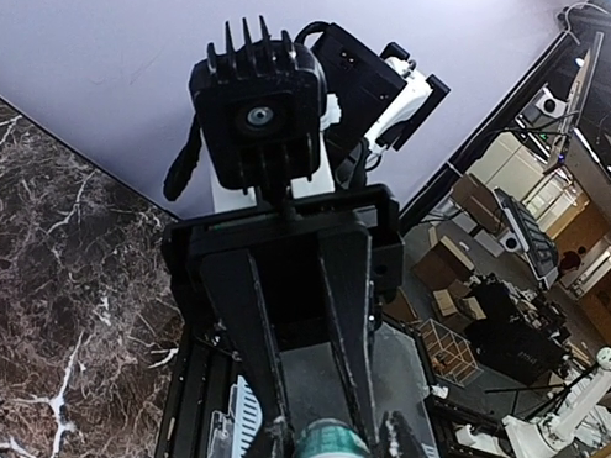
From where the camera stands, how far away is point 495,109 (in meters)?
0.697

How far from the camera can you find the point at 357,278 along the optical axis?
150 mm

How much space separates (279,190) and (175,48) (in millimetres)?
575

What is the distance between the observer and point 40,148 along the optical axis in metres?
0.586

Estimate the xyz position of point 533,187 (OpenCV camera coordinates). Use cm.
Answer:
(293.6, -51.7, 489.4)

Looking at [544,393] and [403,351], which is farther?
[544,393]

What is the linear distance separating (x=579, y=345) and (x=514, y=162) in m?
2.395

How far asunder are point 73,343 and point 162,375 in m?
0.112

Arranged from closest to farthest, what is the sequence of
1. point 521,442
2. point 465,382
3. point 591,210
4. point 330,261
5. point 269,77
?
point 269,77
point 330,261
point 521,442
point 465,382
point 591,210

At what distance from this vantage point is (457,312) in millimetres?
3370

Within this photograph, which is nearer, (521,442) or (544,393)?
(521,442)

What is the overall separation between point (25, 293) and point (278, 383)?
1.361ft

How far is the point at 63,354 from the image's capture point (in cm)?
39.0

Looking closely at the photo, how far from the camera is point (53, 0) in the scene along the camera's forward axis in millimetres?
578

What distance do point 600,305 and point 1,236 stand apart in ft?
21.444

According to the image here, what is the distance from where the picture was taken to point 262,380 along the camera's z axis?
129 millimetres

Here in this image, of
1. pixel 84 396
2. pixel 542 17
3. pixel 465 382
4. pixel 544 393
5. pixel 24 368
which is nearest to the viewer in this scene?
pixel 24 368

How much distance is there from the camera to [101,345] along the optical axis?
17.16 inches

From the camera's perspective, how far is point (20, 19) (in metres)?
0.588

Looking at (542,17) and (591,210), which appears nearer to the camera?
(542,17)

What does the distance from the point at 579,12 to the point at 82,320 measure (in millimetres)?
874

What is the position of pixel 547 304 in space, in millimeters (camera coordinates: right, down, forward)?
(2283, 740, 3531)

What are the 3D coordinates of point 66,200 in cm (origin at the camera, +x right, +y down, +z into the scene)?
(-35.3, -3.8, 55.6)
